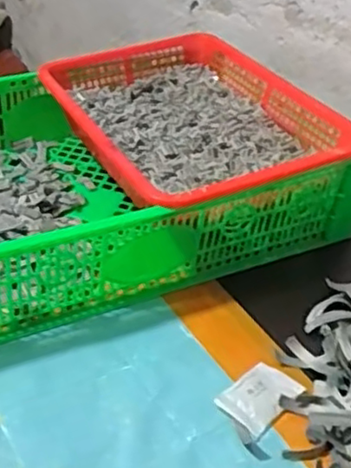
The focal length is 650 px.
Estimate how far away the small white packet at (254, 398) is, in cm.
49.4
